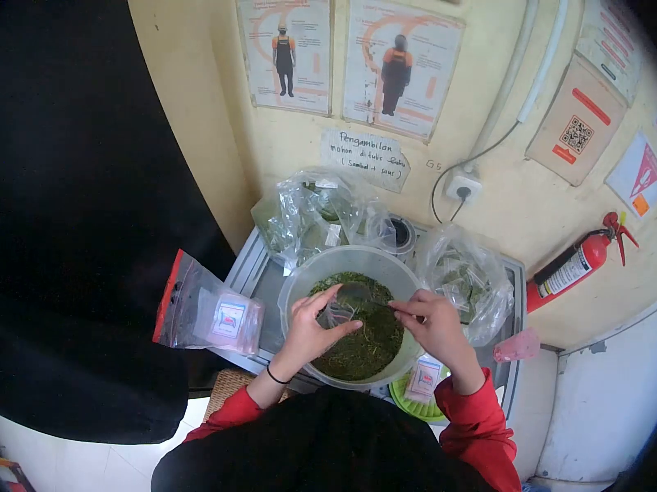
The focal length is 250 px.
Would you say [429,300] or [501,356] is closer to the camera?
[429,300]

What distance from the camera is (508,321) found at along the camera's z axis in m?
0.605

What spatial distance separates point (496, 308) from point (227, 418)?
55.6 centimetres

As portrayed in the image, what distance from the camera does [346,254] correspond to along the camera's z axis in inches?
22.98

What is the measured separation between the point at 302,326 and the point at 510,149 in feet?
1.867

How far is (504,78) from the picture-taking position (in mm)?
311

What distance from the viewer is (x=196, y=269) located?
488mm

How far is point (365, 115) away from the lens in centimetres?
52.6

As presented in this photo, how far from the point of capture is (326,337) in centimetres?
32.6

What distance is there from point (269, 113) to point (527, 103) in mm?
626

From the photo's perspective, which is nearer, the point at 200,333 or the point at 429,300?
the point at 429,300

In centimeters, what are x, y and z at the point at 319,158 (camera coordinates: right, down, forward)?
(-2.2, -24.5, 68.3)

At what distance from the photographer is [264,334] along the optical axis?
1.946 ft

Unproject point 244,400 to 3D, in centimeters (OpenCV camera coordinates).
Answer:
(-11.9, 22.8, 30.8)

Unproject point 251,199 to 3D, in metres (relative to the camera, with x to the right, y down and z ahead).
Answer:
(-0.287, -0.174, 0.907)

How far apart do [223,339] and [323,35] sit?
2.195ft

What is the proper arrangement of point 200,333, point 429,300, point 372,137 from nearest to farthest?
point 429,300, point 200,333, point 372,137

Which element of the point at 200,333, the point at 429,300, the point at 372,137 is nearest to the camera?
the point at 429,300

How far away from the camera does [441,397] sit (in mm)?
321

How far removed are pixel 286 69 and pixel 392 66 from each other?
0.238 m

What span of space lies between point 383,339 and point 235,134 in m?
0.693

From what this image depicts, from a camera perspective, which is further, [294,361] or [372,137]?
[372,137]

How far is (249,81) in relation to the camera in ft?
1.703
